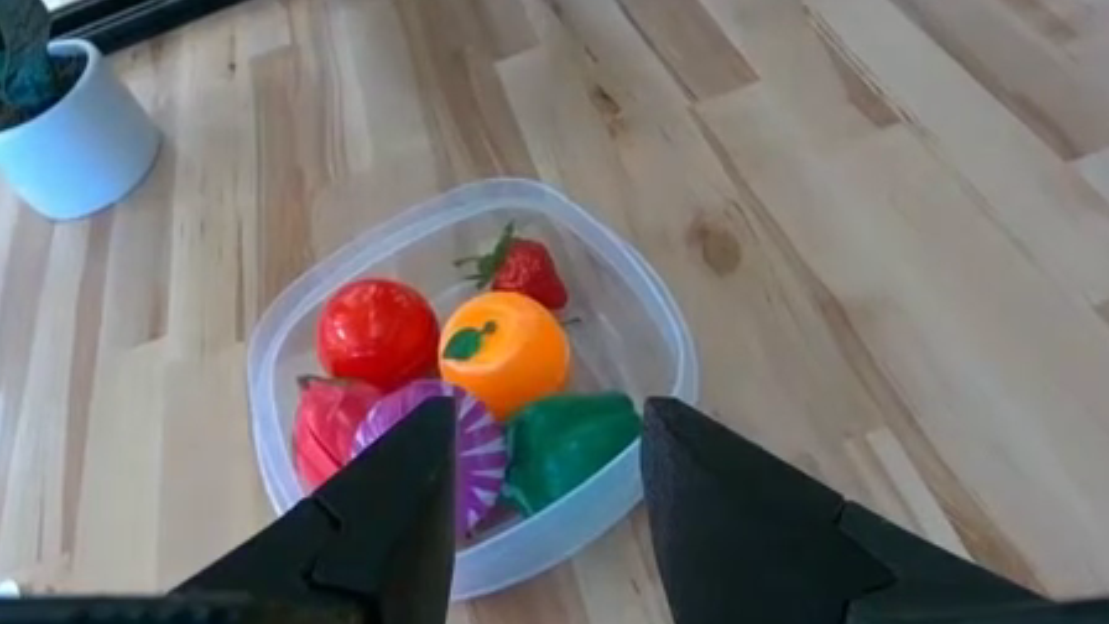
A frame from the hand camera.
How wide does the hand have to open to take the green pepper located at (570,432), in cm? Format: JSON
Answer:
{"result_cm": 3}
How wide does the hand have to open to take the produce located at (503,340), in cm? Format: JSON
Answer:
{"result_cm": 5}
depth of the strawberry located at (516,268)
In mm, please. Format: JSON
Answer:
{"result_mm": 352}
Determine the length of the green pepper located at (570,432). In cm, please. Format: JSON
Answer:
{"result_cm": 5}
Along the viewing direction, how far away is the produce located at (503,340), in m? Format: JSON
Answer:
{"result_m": 0.30}
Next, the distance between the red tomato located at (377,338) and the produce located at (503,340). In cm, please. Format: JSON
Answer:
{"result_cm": 6}
